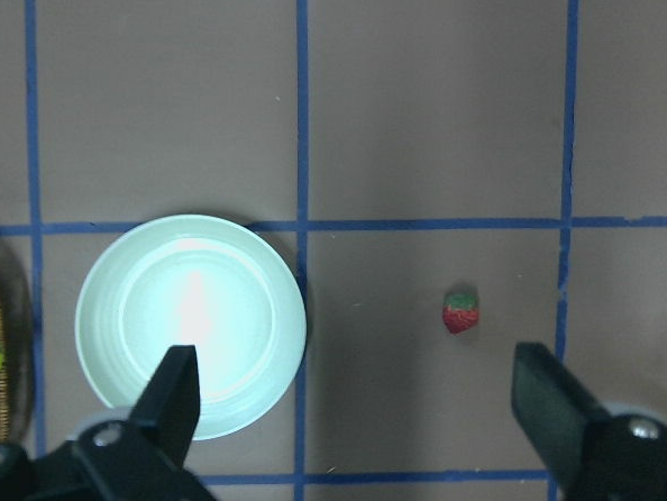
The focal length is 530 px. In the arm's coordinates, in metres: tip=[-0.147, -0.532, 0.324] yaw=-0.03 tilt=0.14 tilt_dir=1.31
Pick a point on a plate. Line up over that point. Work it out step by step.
Plate: at (186, 279)
Going straight down, the gripper lands at: (326, 249)
Offset right in the image ≈ -0.124 m
Offset up in the image ≈ -0.024 m
Image right, in the arm's axes = (cos(yaw), sin(yaw)) = (cos(-0.03), sin(-0.03)) = (1.000, -0.030)
Image up, in the arm's axes = (-sin(yaw), cos(yaw)) = (0.030, 1.000)
Move = offset right * image right + offset up * image up = -0.124 * (1.000, -0.030) + (-0.024) * (0.030, 1.000) = (-0.125, -0.020) m
Target = tip + move = (-0.147, -0.532) + (-0.125, -0.020) = (-0.272, -0.552) m
Length of the move = sqrt((-0.125)^2 + (-0.020)^2) = 0.127 m
Lined up already (within 0.02 m)? 0.127 >= 0.02, so no
